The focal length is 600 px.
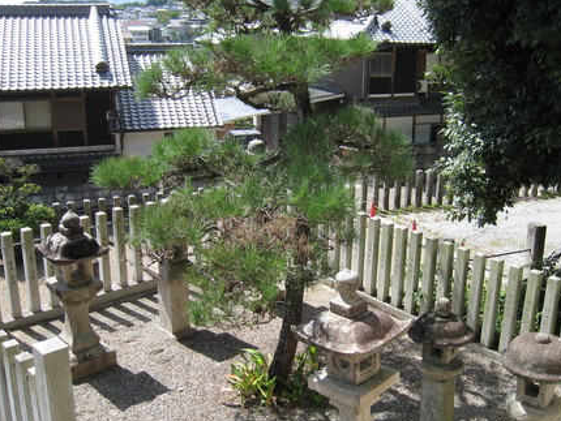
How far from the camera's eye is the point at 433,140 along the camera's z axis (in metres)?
20.8

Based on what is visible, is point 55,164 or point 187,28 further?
point 55,164

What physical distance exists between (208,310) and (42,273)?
588cm

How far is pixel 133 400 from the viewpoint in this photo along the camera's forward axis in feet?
18.1

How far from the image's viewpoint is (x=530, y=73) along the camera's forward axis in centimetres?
564

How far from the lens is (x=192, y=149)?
522cm

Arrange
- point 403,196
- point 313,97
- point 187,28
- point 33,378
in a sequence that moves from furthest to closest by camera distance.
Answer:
1. point 313,97
2. point 403,196
3. point 187,28
4. point 33,378

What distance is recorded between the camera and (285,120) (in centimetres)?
1723

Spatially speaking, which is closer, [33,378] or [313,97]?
[33,378]

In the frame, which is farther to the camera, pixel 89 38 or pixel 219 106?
pixel 219 106

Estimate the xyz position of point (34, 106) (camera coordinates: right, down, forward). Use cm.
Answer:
(-579, -247, 1472)

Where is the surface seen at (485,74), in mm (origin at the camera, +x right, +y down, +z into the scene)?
(2075, -1372, 5964)

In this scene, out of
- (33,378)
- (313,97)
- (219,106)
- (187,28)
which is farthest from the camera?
(219,106)

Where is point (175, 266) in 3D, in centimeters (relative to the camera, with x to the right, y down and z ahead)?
(-113, 60, 661)

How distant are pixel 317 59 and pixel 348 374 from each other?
2369mm

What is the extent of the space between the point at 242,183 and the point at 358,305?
163 centimetres

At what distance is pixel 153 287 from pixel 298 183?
4119mm

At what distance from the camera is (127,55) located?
55.1 feet

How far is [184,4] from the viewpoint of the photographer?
219 inches

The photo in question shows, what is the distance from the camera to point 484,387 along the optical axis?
223 inches

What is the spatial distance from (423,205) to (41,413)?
10.2 m

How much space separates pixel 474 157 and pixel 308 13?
2.36 m

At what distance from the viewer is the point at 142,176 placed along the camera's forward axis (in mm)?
5058
